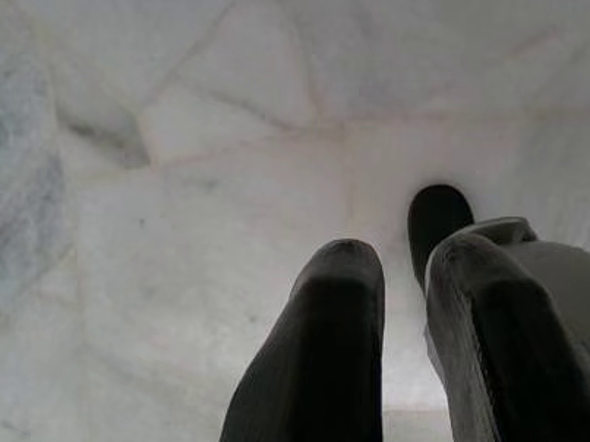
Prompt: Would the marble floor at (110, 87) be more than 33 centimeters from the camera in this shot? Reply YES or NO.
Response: YES

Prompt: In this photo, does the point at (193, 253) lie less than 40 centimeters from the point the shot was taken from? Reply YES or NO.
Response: NO

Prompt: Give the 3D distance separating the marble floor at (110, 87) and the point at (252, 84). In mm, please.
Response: approx 169 millimeters

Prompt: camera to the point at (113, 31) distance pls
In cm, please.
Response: I'd say 71.2 centimeters.

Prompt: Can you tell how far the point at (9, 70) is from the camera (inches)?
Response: It's 29.3 inches away.

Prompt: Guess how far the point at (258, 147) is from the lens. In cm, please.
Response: Maybe 68.6 centimeters.

